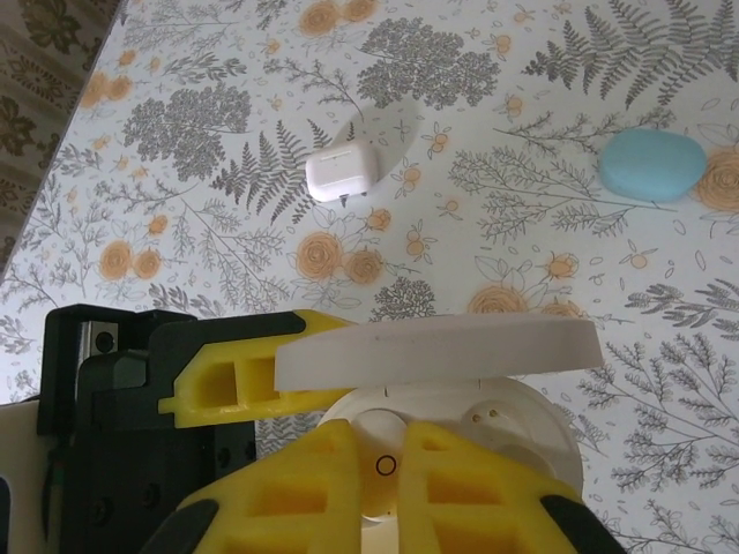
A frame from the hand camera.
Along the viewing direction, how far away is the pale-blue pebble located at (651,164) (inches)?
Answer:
~11.1in
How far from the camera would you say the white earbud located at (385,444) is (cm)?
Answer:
~9.0cm
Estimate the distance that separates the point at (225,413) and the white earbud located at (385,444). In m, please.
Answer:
~0.042m
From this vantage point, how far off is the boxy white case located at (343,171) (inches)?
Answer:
~14.0in
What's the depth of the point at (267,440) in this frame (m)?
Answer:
~0.345m
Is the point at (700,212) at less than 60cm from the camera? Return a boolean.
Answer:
true
